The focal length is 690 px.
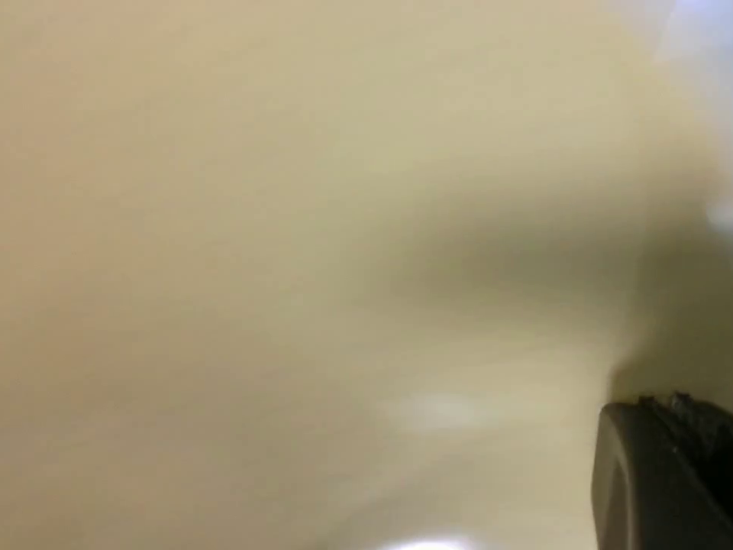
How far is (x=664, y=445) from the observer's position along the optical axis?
3.81 inches

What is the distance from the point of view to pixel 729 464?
92 mm

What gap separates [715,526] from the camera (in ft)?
0.26

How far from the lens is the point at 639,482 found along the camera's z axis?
0.09 m

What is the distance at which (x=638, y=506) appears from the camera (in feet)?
0.29

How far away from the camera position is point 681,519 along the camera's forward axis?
0.268 ft

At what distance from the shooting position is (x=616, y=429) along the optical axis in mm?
112

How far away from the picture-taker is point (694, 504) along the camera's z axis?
0.08m
